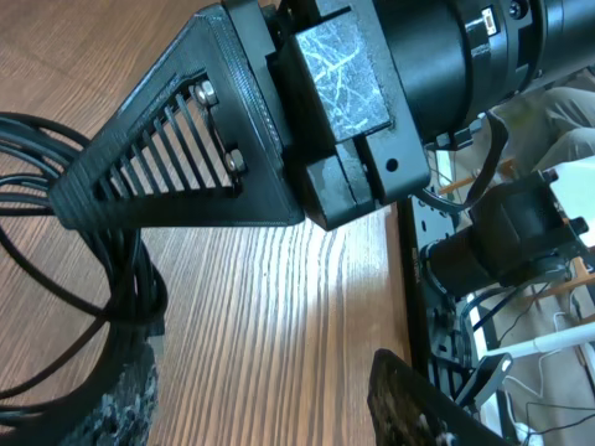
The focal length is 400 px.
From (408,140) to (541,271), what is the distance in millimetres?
312

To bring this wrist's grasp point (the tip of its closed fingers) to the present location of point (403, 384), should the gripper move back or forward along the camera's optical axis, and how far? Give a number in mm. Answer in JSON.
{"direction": "back", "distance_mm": 19}

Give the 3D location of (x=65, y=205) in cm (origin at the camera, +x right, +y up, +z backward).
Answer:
(-7.5, 0.6, -12.4)

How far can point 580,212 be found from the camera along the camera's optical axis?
0.33 metres

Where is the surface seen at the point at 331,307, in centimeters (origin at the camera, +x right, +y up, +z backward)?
(3.1, -8.0, -38.4)

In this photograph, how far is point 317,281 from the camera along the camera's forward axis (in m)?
0.39

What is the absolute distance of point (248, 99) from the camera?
0.364 ft

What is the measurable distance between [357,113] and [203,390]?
0.819 feet

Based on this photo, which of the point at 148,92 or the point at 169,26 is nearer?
the point at 148,92

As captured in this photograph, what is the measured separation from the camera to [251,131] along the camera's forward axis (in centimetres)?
11.3

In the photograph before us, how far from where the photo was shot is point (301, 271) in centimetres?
38.5

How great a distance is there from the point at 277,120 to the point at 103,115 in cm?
29.4

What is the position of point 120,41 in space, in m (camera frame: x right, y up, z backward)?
(-0.182, 0.187, -0.400)

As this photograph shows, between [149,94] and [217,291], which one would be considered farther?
[217,291]

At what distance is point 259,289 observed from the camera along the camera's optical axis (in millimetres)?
349

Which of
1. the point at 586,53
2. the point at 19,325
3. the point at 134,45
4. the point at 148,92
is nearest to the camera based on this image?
the point at 148,92

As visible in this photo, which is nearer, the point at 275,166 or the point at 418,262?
the point at 275,166

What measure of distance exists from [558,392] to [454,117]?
2.22m

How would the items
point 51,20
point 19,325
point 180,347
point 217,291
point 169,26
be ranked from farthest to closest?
point 169,26 > point 51,20 > point 217,291 > point 180,347 > point 19,325

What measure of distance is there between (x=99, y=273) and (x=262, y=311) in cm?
13.3

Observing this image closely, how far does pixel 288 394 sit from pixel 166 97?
26.8cm

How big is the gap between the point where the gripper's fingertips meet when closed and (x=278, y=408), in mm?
239

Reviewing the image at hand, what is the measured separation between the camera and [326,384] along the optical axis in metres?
0.34

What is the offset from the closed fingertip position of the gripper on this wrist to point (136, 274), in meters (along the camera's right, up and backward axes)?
(-0.049, 0.016, -0.045)

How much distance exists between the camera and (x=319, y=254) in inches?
16.05

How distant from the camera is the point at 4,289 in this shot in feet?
0.80

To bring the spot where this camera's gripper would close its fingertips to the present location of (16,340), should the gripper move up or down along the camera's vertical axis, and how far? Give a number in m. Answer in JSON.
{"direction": "down", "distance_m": 0.039}
